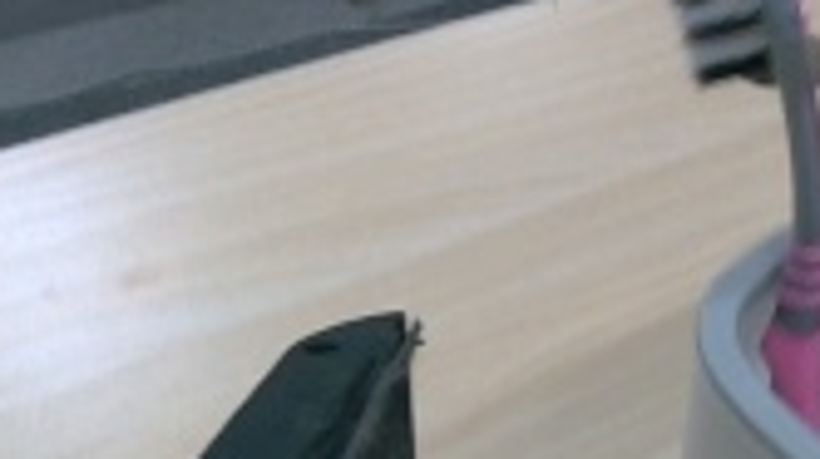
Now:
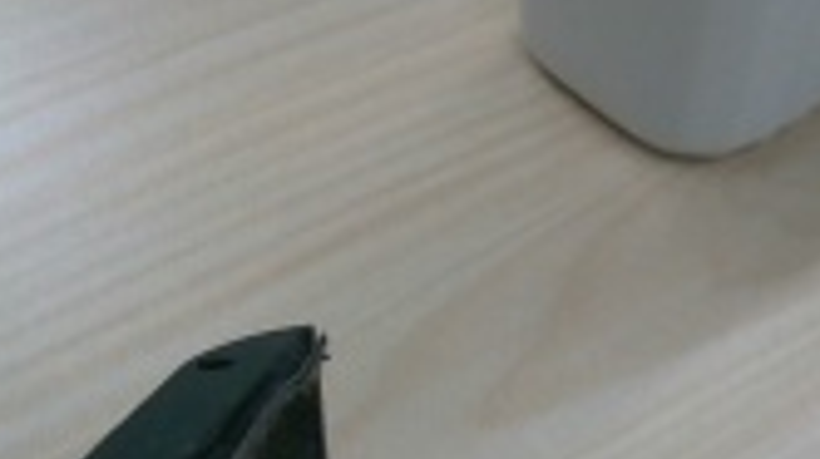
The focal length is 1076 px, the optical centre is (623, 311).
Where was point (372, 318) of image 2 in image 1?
out of view
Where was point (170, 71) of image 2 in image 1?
out of view
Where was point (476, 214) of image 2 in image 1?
out of view
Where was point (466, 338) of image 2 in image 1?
out of view
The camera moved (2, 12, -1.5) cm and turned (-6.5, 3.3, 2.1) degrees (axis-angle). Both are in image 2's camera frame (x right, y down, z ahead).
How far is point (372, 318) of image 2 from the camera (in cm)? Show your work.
In image 1: out of view, so can't triangulate
Depth by eye ~ 20.2 cm
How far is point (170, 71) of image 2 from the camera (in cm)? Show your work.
In image 1: out of view, so can't triangulate
Depth by eye ~ 24.2 cm
